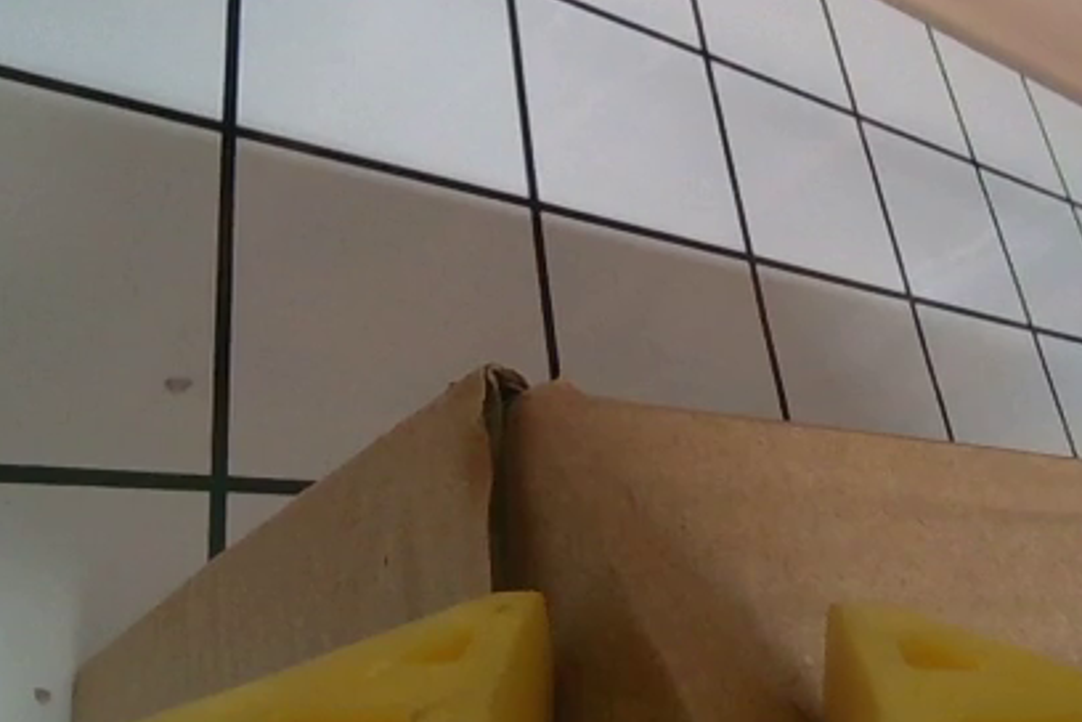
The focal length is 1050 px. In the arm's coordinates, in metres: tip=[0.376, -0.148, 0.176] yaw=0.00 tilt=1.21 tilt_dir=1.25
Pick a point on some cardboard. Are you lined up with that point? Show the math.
Cardboard: at (690, 542)
Going straight down, the gripper lands at: (681, 651)
Error right in the image ≈ 0.001 m
Error up in the image ≈ 0.010 m
Image right, in the arm's axes = (cos(yaw), sin(yaw)) = (cos(0.00), sin(0.00)) = (1.000, 0.000)
Image up, in the arm's axes = (-sin(yaw), cos(yaw)) = (0.000, 1.000)
Move = error right · image right + error up · image up = 0.001 · (1.000, 0.000) + 0.010 · (0.000, 1.000) = (0.001, 0.010) m
Target = tip + move = (0.376, -0.148) + (0.001, 0.010) = (0.377, -0.138) m
Length of the move = √(0.001² + 0.010²) = 0.010 m
Lined up (within 0.02 m)? 0.010 < 0.02, so yes
